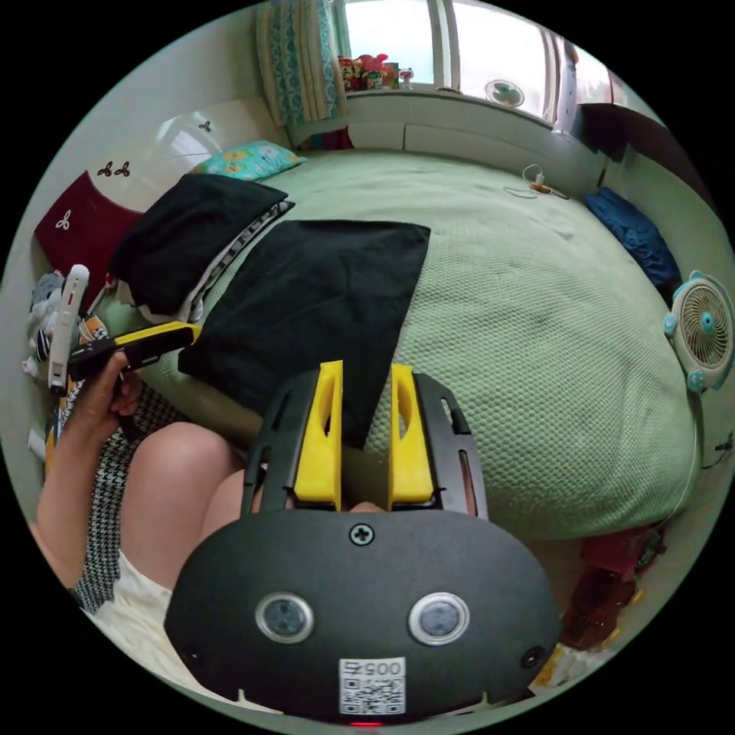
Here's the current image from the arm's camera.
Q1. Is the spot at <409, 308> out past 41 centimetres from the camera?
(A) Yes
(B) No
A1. B

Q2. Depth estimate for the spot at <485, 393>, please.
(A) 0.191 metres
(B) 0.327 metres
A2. A

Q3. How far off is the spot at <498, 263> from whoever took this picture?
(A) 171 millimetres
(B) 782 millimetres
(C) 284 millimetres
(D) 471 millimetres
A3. C

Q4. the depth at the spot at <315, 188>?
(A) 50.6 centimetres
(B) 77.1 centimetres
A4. A

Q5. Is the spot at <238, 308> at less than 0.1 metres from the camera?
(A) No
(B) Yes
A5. A

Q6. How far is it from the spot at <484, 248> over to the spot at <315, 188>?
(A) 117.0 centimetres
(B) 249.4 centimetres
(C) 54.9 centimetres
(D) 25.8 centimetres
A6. C

